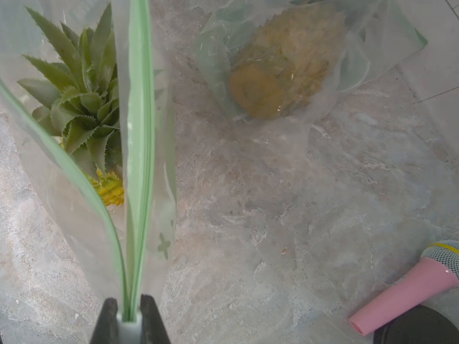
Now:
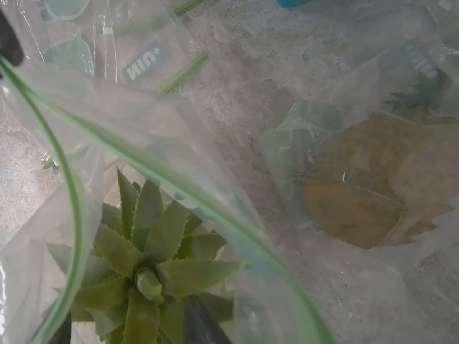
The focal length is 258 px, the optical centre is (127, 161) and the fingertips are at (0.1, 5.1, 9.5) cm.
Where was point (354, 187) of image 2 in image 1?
[259, 63]
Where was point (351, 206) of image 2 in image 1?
[260, 81]
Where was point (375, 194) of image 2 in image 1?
[274, 63]
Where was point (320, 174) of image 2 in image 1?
[239, 65]
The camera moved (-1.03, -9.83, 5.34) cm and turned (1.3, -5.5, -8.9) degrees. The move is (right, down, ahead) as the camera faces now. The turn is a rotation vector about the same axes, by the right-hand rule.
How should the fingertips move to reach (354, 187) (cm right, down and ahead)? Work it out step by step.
Match in image 1: (259, 63)
Lens distortion: small, but non-square pixels can throw off triangulation
Depth by eye ≈ 24.8 cm
Right of the camera ≈ 21.9 cm
Down from the camera ≈ 2.3 cm
Offset = (right, down, depth) − fingertips = (21.9, 2.3, 24.8) − (0.1, 5.1, 9.5) = (21.8, -2.8, 15.3) cm
Would closing now pinch that exact spot? no
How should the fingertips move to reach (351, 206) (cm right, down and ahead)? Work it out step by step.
Match in image 1: (260, 81)
Lens distortion: small, but non-square pixels can throw off triangulation
Depth by eye ≈ 25.2 cm
Right of the camera ≈ 22.0 cm
Down from the camera ≈ 4.1 cm
Offset = (right, down, depth) − fingertips = (22.0, 4.1, 25.2) − (0.1, 5.1, 9.5) = (21.9, -1.0, 15.7) cm
Would closing now pinch that exact spot? no
